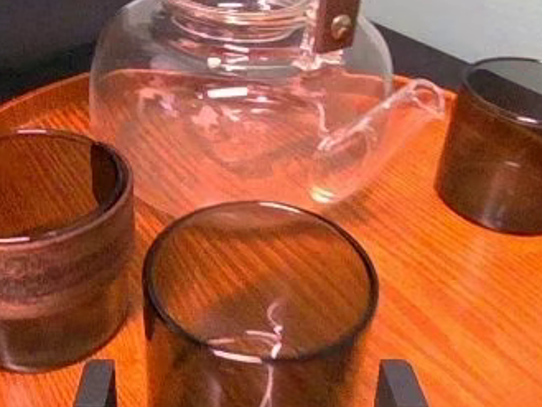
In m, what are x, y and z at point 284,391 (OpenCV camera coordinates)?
(0.003, 0.047, 0.164)

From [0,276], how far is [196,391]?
0.07 metres

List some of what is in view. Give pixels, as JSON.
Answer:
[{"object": "glass", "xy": [259, 335]}]

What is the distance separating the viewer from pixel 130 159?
0.901 feet

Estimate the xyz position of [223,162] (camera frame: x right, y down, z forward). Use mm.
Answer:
(-20, -17, 263)

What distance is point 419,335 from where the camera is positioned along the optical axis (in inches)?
9.85

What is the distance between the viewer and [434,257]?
11.32 inches

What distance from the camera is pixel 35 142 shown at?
0.24 metres

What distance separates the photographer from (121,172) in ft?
0.72

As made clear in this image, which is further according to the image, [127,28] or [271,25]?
[127,28]

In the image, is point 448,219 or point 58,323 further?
point 448,219

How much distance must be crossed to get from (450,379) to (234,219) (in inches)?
3.80

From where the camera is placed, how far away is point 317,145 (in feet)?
0.86

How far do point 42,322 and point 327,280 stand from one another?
9.1 centimetres

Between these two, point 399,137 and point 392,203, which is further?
point 392,203

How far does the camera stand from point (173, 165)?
0.875ft

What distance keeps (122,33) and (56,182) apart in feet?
0.25

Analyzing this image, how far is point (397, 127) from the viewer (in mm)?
245
